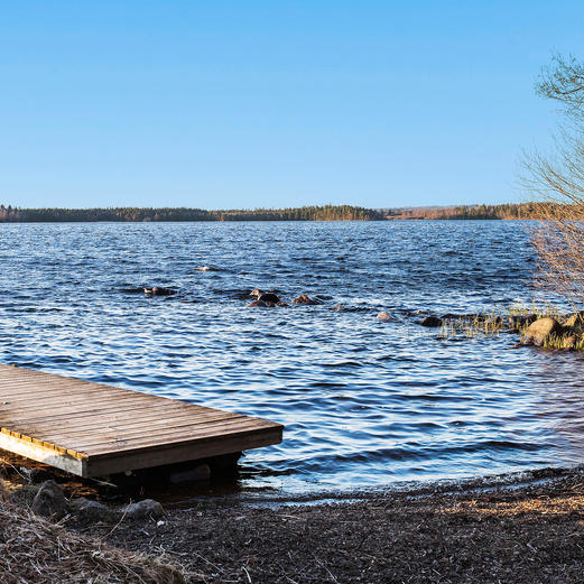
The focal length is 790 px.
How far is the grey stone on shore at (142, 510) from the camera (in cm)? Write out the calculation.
Opposite edges: (120, 511), (163, 507)
True size ≈ 35.2 cm
Apparent size = √((163 − 120)² + (511 − 507)²) = 43 px
Depth = focal length × true size ÷ apparent size = 790 × 35.2 ÷ 43 = 646.7 cm
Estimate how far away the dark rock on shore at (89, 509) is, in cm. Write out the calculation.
Opposite edges: (68, 505), (116, 517)
True size ≈ 41.1 cm
Apparent size = √((116 − 68)² + (517 − 505)²) = 49 px
Depth = focal length × true size ÷ apparent size = 790 × 41.1 ÷ 49 = 662.6 cm
